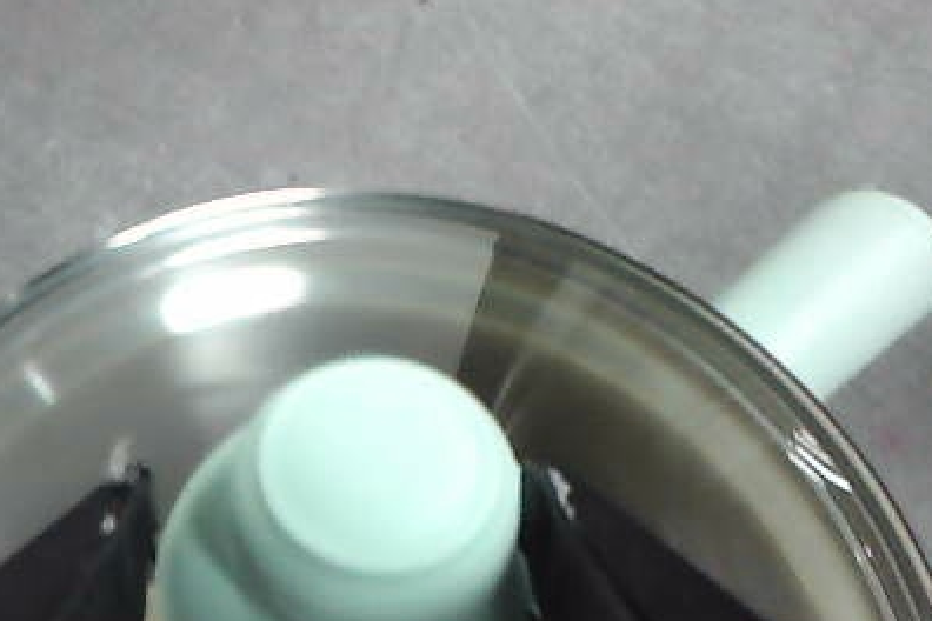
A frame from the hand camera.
How long is a straight line from the fingertips to the green lid knob at <358, 523>, in inches? A rough figure will do. Digits only.

1

